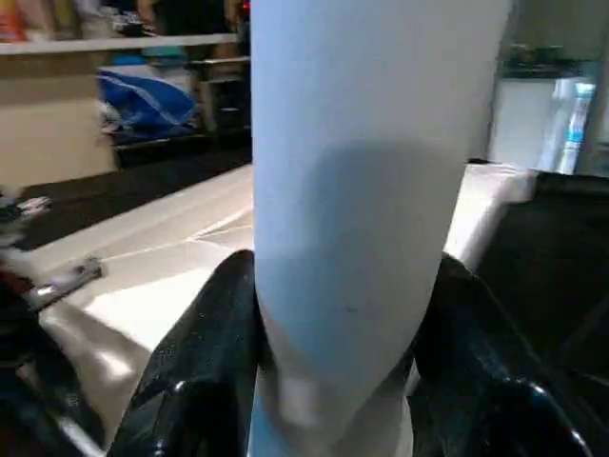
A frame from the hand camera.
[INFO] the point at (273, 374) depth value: 79 mm
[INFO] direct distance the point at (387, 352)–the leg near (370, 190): 35 mm
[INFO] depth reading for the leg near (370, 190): 55 mm
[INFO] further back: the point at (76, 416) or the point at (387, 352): The point at (76, 416)
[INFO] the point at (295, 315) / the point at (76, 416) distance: 194 mm
